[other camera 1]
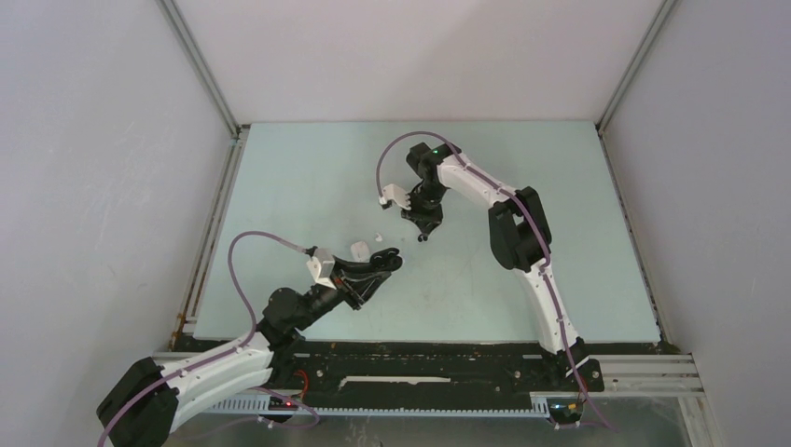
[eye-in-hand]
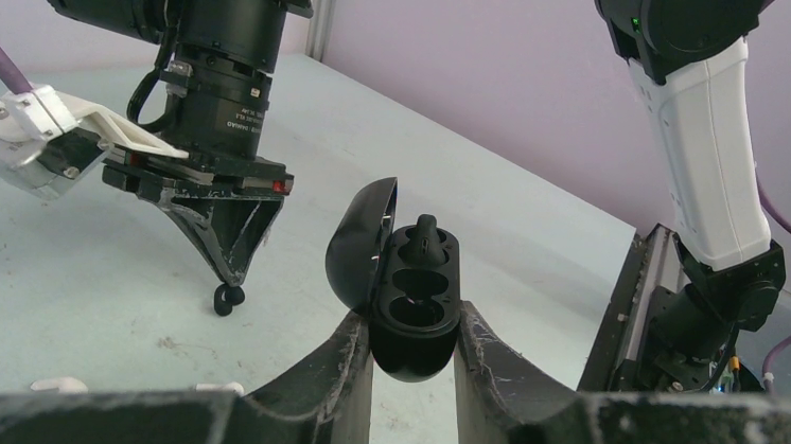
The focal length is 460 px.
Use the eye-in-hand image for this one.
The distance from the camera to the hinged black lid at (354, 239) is 12 centimeters.
